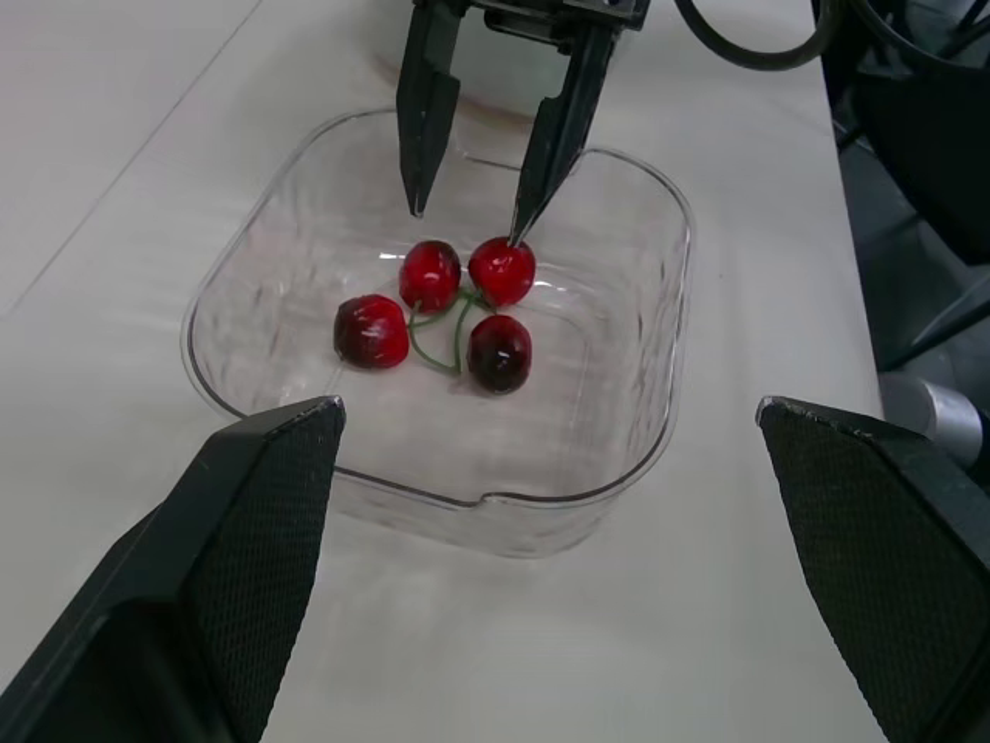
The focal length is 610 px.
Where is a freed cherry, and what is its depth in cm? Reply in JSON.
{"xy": [500, 347], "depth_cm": 24.1}
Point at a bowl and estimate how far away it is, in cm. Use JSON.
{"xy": [517, 472], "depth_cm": 24.3}
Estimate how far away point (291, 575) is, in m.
0.078
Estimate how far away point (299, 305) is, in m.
0.255
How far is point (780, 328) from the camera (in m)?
0.297
